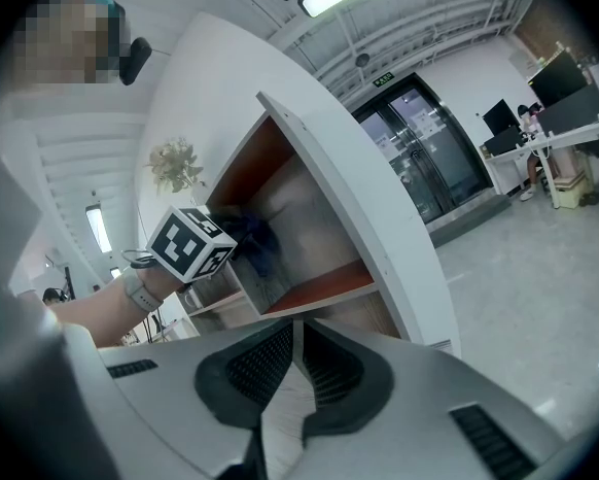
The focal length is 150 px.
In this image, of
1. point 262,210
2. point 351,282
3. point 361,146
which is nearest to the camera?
point 351,282

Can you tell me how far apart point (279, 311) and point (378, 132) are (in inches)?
123.10

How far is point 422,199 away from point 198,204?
3.024 m

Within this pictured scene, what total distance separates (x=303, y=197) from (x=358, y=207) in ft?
0.432

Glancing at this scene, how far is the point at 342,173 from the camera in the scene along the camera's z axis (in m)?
0.281

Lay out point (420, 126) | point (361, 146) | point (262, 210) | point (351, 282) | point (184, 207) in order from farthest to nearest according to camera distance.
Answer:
point (420, 126) → point (262, 210) → point (361, 146) → point (351, 282) → point (184, 207)

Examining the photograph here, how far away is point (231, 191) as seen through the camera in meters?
0.322

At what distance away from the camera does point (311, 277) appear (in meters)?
0.383

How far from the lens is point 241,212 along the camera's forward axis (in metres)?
0.409

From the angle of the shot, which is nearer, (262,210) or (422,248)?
(422,248)

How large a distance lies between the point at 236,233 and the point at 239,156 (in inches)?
5.89

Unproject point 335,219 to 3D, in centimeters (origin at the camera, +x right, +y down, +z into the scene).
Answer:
(7.4, -4.2, 31.8)

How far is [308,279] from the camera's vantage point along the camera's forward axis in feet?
1.277

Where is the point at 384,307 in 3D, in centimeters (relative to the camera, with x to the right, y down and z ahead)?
(18.6, 14.8, 30.0)

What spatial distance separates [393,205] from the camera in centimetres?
25.3

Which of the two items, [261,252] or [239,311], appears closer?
[261,252]

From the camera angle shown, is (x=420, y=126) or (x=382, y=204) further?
(x=420, y=126)

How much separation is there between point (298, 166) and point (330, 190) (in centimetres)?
18.3

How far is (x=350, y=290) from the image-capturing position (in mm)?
197

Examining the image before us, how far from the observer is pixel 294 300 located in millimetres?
295

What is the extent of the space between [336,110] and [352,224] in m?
0.254

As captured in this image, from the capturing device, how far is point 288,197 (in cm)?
35.6

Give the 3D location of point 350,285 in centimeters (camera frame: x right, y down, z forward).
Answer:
(7.3, 6.6, 21.2)
